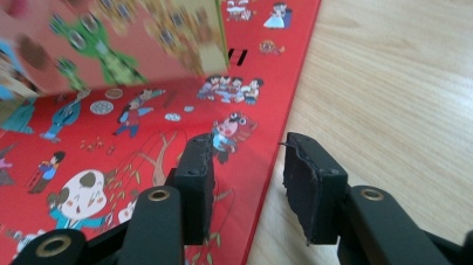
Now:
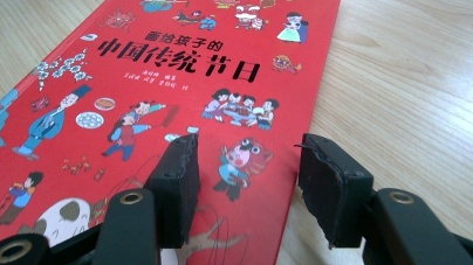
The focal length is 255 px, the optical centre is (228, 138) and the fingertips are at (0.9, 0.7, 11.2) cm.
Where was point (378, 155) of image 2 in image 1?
[355, 122]
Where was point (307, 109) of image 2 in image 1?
[289, 85]
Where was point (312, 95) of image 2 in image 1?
[293, 73]
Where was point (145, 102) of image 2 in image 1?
[148, 89]
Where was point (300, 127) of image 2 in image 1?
[283, 101]
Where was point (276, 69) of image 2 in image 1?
[262, 53]
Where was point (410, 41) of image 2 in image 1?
[389, 19]
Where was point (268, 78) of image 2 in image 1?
[255, 61]
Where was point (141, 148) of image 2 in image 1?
[145, 127]
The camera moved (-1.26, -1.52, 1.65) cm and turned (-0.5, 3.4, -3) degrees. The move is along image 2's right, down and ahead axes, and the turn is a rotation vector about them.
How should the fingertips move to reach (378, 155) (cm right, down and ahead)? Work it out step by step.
In image 1: (355, 122)
Lens distortion: small
Corrected for the turn = (355, 122) rotated by (0.5, -3.4, 3) degrees = (337, 126)
Shift in x = 337 - 378 = -41 px
Pixels from centre = 337 - 228 = 109 px
Depth = (focal length * move right - pixels from centre * move ahead) / shift = (255 * (-1.26) - 109 * 1.65) / (-41) = (-321.3 - 179.85) / (-41) = -501.15 / (-41) = 12.2 cm
Right of the camera = (x - centre x) * depth / focal length = (378 - 228) * 12.2 / 255 = 7.2 cm
Down from the camera = (y - centre y) * depth / focal length = (155 - 138) * 12.2 / 255 = 0.8 cm
Offset = (right, down, depth) - fingertips = (7.2, 0.8, 12.2) - (0.9, 0.7, 11.2) = (6.3, 0.1, 1.0) cm
Would closing now pinch that exact spot? no
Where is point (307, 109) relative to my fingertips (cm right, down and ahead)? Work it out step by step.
In image 1: (289, 85)
Lens distortion: small
Corrected for the turn = (289, 85) rotated by (0.5, -3.4, 3) degrees = (276, 86)
Shift in x = 276 - 307 = -31 px
Pixels from centre = 276 - 228 = 48 px
Depth = (focal length * move right - pixels from centre * move ahead) / shift = (255 * (-1.26) - 48 * 1.65) / (-31) = (-321.3 - 79.2) / (-31) = -400.5 / (-31) = 12.9 cm
Right of the camera = (x - centre x) * depth / focal length = (307 - 228) * 12.9 / 255 = 4.0 cm
Down from the camera = (y - centre y) * depth / focal length = (109 - 138) * 12.9 / 255 = -1.5 cm
Offset = (right, down, depth) - fingertips = (4.0, -1.5, 12.9) - (0.9, 0.7, 11.2) = (3.1, -2.2, 1.7) cm
Would closing now pinch that exact spot? no
